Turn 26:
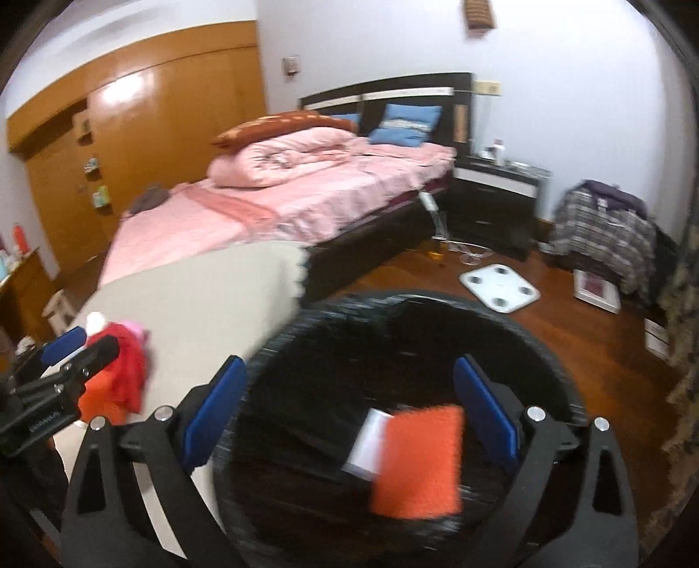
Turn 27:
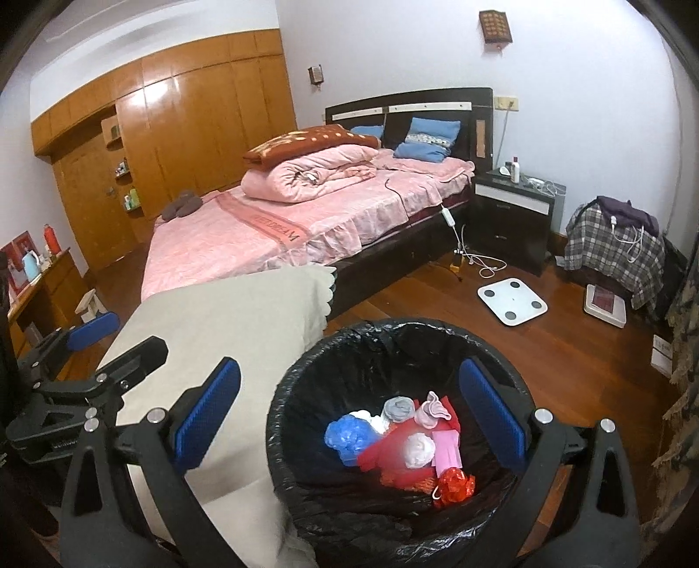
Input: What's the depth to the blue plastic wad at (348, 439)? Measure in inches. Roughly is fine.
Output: 13
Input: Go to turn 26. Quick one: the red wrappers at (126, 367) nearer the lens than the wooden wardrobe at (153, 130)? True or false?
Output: true
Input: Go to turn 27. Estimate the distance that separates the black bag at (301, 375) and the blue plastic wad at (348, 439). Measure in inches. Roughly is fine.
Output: 5
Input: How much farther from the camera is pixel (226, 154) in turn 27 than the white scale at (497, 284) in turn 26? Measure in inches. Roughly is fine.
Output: 68
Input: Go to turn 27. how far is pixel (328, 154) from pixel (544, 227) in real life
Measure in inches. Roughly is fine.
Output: 46
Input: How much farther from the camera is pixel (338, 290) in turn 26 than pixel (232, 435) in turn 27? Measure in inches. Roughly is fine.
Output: 35
